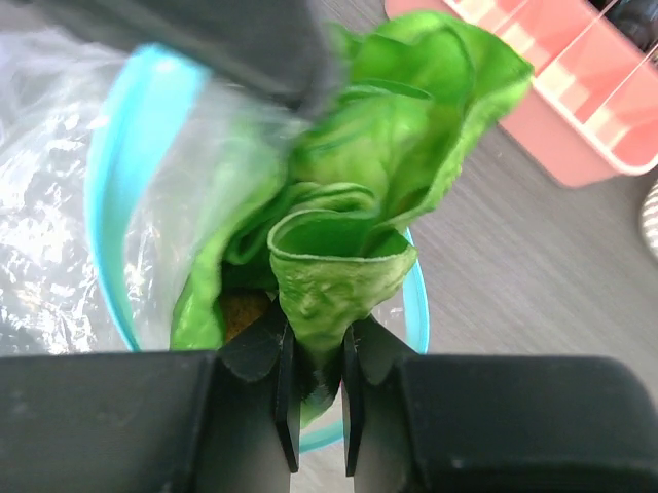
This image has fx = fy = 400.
The spot at (629, 417) sits 3.1 cm from the camera.
Seen from the camera, the lettuce at (401, 134) lies at a depth of 12.3 cm.
The spot at (300, 300) has a depth from the camera of 9.9 cm.
